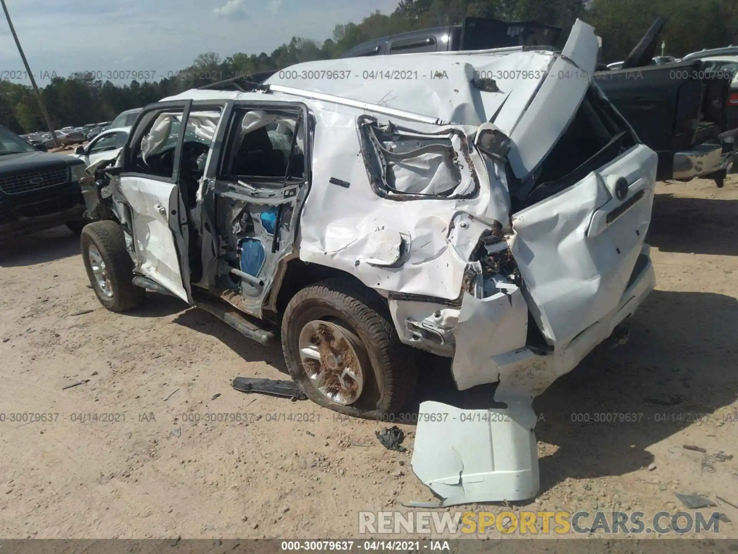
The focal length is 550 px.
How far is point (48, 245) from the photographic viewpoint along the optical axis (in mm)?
8445

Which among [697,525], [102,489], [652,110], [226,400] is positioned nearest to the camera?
[697,525]

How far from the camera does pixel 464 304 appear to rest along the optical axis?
8.06 ft

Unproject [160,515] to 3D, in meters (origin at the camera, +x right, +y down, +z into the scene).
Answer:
(-1.05, 1.20, 2.80)

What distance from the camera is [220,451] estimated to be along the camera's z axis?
127 inches

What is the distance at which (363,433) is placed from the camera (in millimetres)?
3203

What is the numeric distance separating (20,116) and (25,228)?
1597 inches

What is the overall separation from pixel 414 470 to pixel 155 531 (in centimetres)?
130

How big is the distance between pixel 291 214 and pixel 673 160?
4150 mm

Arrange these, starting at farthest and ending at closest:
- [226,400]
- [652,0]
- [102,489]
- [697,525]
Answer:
[652,0]
[226,400]
[102,489]
[697,525]

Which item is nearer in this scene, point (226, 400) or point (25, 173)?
point (226, 400)

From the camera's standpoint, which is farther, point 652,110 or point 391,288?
point 652,110

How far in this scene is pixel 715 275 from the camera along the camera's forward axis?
478 cm

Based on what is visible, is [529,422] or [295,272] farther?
[295,272]

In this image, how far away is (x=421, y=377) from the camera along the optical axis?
11.8 feet

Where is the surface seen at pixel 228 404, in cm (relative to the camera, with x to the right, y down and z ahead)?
(-93, 84, 366)

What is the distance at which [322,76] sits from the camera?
3.79m

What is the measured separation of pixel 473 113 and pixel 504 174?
50 cm

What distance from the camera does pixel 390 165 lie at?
9.72 ft

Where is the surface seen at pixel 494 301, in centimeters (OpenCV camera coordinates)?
(55, 11, 243)

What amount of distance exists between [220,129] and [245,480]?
2242mm

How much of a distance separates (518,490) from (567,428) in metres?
0.65

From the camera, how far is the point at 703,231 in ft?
19.3
